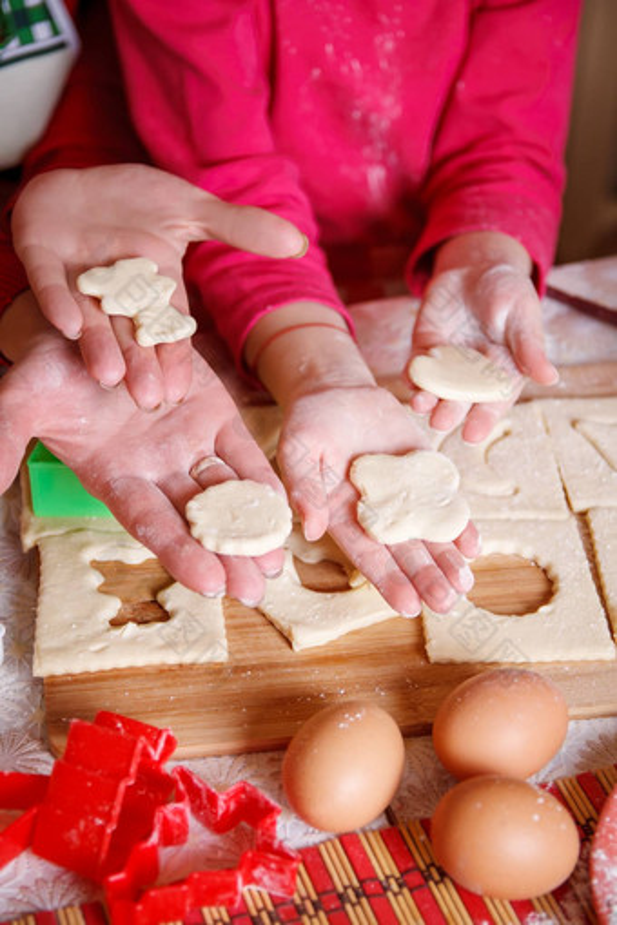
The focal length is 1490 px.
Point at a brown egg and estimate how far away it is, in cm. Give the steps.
Pixel: (503, 838)
Edges: (432, 818), (576, 858)
Span in pixels = sqrt((576 - 432)^2 + (858 - 818)^2) = 149 px
Actual span: about 5.5 cm
Depth = focal length * actual span / span in pixels = 1490 * 5.5 / 149 = 55.0 cm
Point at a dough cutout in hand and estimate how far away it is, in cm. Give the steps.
Pixel: (138, 300)
Edges: (93, 267), (189, 336)
Span in pixels = sqrt((189 - 93)^2 + (336 - 267)^2) = 118 px
Actual span: about 5.5 cm
Depth = focal length * actual span / span in pixels = 1490 * 5.5 / 118 = 69.4 cm
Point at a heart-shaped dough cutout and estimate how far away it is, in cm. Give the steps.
Pixel: (409, 497)
Edges: (351, 479), (469, 514)
Span in pixels = sqrt((469 - 351)^2 + (514 - 479)^2) = 123 px
Actual span: about 5.6 cm
Depth = focal length * actual span / span in pixels = 1490 * 5.6 / 123 = 67.8 cm
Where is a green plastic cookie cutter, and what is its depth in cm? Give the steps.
Pixel: (58, 488)
Edges: (28, 459), (111, 516)
Span in pixels = sqrt((111 - 28)^2 + (516 - 459)^2) = 101 px
Actual span: about 4.8 cm
Depth = focal length * actual span / span in pixels = 1490 * 4.8 / 101 = 70.8 cm
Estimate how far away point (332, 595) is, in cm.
67.9
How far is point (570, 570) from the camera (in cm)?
69.1
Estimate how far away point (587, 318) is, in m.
0.885
